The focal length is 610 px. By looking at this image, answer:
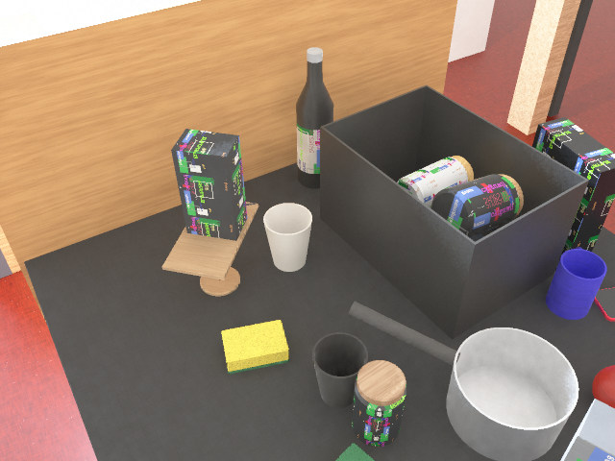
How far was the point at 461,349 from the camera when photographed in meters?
0.905

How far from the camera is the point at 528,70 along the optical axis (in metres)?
2.951

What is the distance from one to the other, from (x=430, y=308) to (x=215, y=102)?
0.564m

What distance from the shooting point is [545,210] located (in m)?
0.956

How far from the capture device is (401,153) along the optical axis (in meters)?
1.291

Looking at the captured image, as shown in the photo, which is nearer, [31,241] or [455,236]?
[455,236]

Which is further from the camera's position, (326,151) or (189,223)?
(326,151)

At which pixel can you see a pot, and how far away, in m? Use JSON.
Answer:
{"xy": [499, 387], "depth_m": 0.954}

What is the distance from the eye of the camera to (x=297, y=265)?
3.741 ft

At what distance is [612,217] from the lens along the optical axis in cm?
264.5

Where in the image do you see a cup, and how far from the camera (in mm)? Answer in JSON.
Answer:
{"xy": [292, 244], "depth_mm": 1088}

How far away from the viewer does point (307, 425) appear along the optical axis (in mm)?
914

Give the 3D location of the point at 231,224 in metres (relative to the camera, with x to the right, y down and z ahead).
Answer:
(-0.126, -0.010, 1.009)

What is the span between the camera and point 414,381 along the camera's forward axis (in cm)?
96.8

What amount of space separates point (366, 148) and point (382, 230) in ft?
0.711

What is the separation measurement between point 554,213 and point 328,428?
49.2 centimetres

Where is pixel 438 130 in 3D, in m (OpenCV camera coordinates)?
(0.264, -0.202, 1.237)

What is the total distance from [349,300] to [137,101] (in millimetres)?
521

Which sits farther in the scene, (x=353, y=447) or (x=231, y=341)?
(x=231, y=341)
